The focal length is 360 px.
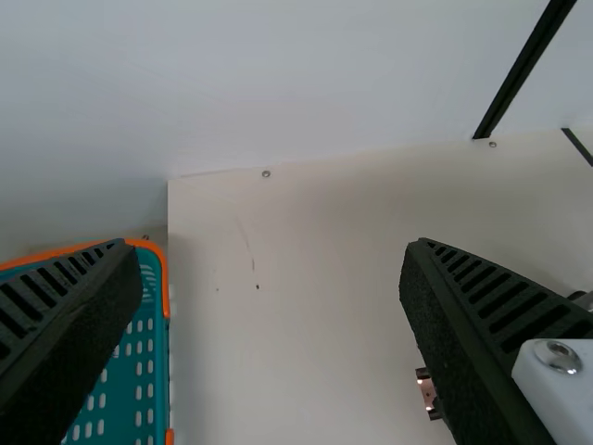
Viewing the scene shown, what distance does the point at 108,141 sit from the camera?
0.533 metres

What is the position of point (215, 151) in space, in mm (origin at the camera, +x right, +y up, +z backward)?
(-132, 107, -591)

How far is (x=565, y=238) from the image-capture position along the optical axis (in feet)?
1.898

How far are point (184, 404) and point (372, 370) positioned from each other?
0.238 m

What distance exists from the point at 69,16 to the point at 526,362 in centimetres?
49.7

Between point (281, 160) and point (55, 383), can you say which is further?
point (281, 160)

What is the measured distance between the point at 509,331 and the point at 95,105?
0.542 meters

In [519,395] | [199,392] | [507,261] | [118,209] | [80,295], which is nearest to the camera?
[519,395]

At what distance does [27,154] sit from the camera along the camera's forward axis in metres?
0.525

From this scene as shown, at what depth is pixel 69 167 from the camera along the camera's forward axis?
560mm

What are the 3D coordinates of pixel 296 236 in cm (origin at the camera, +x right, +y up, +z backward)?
(0.1, -3.1, -56.9)

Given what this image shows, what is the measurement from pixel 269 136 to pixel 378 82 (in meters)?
0.189

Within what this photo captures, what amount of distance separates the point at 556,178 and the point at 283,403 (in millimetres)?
605

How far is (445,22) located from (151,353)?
66.6cm

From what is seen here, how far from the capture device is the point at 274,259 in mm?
547

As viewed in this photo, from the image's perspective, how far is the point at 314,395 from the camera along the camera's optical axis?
448 mm

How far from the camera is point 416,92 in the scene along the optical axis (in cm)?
57.1

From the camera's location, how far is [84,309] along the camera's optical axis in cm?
8.3

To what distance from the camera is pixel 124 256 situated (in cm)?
10.3

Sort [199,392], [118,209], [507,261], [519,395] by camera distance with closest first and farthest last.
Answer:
[519,395] < [199,392] < [507,261] < [118,209]

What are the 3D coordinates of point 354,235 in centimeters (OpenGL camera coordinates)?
(9.2, -2.9, -57.3)

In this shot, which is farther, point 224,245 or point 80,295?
point 224,245

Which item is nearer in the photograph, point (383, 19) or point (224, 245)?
point (383, 19)
